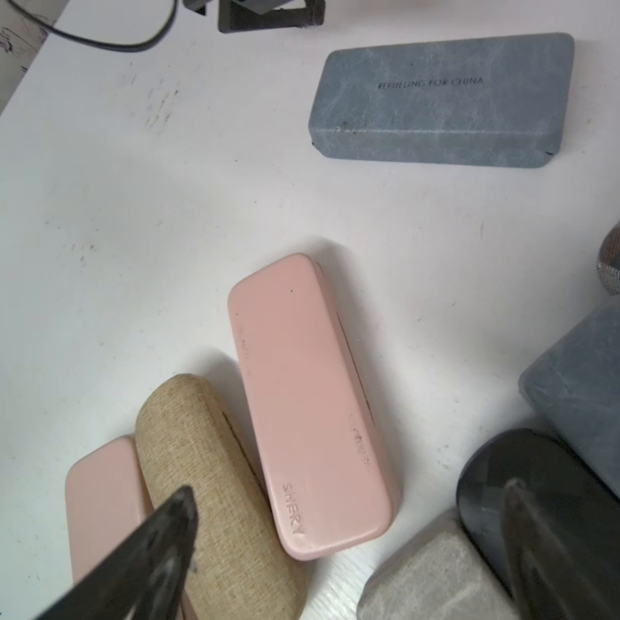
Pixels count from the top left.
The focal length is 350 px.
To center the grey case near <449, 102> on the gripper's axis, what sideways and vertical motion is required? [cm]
Right 6.6 centimetres, then up 9.8 centimetres.
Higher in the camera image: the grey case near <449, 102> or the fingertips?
The grey case near <449, 102>.
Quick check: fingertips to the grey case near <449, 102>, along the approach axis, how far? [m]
0.179 metres.
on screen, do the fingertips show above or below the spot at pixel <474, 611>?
Above.
